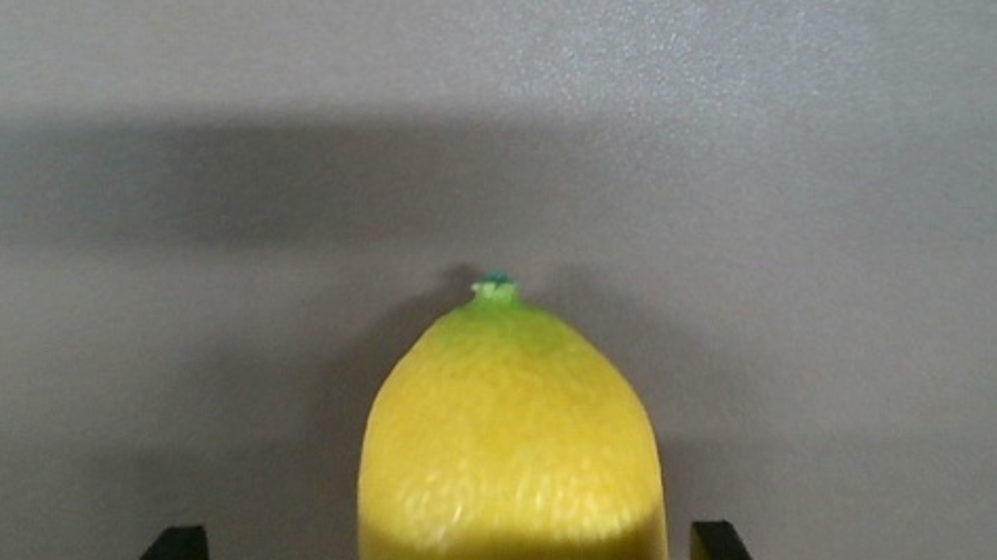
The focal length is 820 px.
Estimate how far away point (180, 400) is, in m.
0.18
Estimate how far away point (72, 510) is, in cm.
18.6
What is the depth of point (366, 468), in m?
0.15
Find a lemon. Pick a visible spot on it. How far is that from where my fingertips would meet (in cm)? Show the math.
Where the fingertips would meet: at (452, 535), depth: about 16.4 cm
Lemon: at (512, 497), depth: about 13.2 cm
Ahead = object depth - fingertip depth = 13.2 - 16.4 = -3.2 cm
Right of the fingertips: about 1.2 cm
Down from the fingertips: about -1.8 cm
Straight-line distance = sqrt(ahead^2 + right^2 + down^2) = sqrt((-3.2)^2 + 1.2^2 + (-1.8)^2) = 3.9 cm
